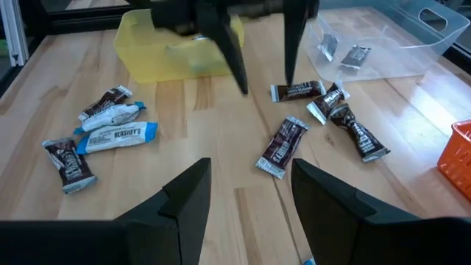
> How far does the camera sit from the orange bin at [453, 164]?
About 0.240 metres.
> side-to-side offset of the orange bin from fingertips
Right by 0.213 metres.
